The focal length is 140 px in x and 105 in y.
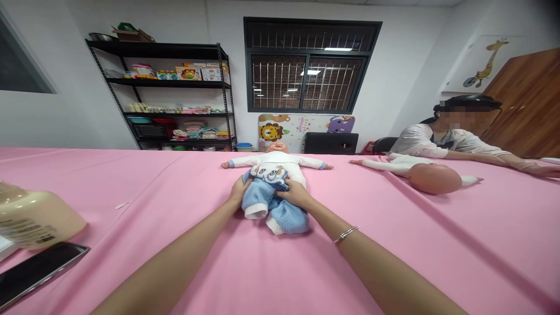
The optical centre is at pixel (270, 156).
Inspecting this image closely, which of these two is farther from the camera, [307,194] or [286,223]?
[307,194]

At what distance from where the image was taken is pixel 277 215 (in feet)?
0.981

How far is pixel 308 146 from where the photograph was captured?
7.730 feet

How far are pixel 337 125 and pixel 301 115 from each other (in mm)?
704

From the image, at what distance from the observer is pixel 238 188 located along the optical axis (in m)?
0.363

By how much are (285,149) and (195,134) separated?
6.884 ft

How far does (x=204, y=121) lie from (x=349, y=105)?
239.1 cm

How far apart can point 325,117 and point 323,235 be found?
2422 millimetres

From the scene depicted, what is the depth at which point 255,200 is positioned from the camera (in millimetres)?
302

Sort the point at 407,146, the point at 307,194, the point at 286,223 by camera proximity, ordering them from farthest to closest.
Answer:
the point at 407,146 > the point at 307,194 > the point at 286,223

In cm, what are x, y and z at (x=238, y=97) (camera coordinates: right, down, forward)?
(-47.0, -116.2, 206.5)

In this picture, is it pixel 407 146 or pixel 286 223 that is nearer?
pixel 286 223

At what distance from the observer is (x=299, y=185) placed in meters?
0.338

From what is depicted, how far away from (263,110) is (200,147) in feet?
4.386

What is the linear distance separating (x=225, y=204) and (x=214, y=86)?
2189 mm

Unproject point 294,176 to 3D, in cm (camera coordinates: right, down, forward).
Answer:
(8.0, 8.5, 47.0)

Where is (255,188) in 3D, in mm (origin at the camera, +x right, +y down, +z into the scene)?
(-36, 96, 320)

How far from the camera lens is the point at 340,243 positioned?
0.234m

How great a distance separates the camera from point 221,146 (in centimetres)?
223.9

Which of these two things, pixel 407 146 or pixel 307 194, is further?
pixel 407 146

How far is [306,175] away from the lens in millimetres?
571

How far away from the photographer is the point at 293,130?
7.541 feet

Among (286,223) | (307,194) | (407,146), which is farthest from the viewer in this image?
(407,146)
